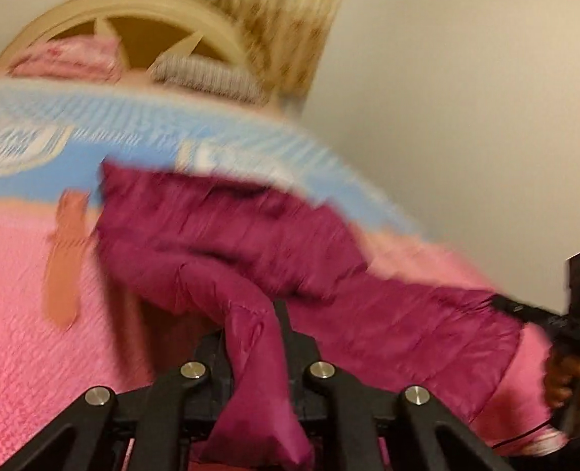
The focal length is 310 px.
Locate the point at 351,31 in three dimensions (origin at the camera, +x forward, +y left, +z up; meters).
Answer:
(1.888, -0.491, 1.474)

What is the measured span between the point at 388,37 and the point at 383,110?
548 mm

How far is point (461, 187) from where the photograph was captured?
1.452 meters

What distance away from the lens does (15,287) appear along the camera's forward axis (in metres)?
0.231

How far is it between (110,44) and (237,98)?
2.626 ft

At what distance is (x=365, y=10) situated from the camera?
1820mm

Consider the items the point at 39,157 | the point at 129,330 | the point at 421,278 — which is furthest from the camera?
the point at 421,278

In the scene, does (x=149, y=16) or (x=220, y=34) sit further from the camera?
(x=220, y=34)

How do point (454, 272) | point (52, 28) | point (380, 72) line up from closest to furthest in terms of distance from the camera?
point (454, 272) < point (52, 28) < point (380, 72)

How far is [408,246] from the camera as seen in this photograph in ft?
2.561

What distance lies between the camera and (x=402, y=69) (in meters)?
1.718

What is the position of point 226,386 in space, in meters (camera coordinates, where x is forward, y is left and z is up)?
(0.074, 0.016, -0.040)

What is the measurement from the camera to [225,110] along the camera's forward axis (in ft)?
4.302

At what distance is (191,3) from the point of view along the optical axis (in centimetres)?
137.5

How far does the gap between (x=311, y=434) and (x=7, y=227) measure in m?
0.443

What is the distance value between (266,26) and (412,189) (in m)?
1.366

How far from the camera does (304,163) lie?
1042mm

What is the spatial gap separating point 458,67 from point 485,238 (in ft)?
3.042

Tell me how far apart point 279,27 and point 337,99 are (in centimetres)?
73.5

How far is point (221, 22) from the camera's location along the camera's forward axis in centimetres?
151.6

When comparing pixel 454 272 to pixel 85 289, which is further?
pixel 454 272

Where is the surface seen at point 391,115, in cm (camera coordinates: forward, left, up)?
(185.7, -67.9, 77.4)

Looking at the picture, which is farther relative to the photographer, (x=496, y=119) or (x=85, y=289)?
(x=496, y=119)
